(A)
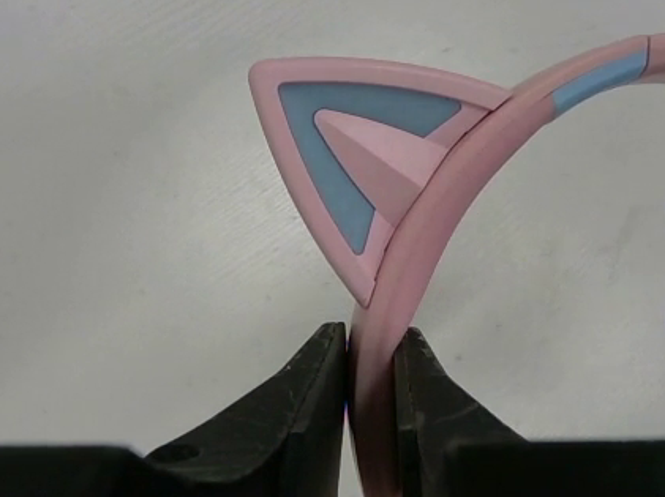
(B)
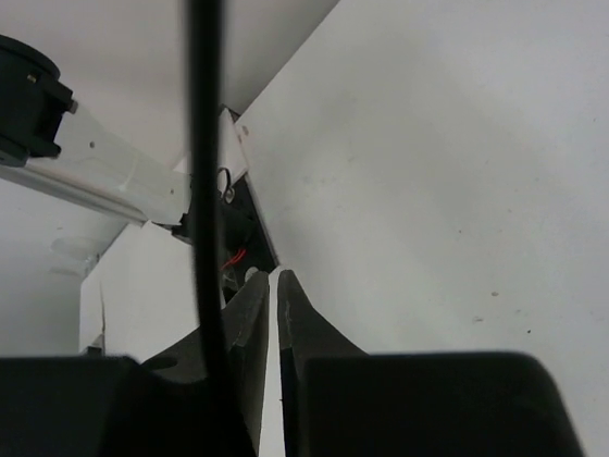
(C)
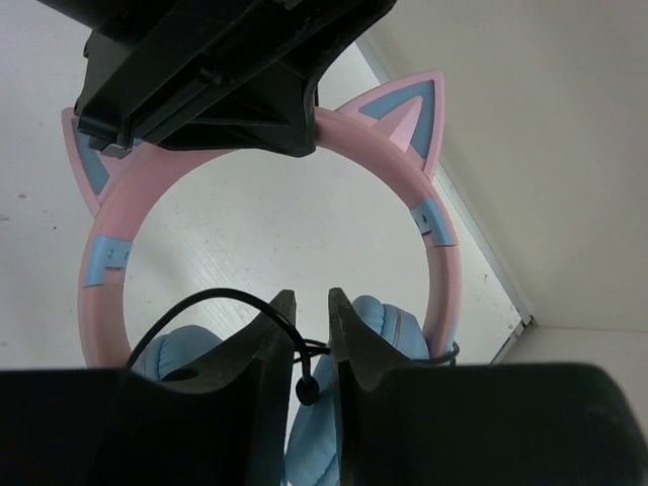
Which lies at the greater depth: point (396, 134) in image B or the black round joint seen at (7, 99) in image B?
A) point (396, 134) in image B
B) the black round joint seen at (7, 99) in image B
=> A
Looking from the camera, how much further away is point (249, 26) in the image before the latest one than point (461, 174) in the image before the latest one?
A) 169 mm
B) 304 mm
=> B
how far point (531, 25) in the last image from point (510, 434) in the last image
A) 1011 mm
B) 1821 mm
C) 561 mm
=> C
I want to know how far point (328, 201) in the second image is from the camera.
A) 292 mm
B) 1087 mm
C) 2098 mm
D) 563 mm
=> D
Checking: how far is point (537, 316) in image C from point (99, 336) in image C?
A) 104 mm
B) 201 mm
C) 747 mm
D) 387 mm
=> C
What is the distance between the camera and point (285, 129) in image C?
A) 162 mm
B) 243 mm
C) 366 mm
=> A
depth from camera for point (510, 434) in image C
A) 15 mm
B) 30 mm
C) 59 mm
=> B
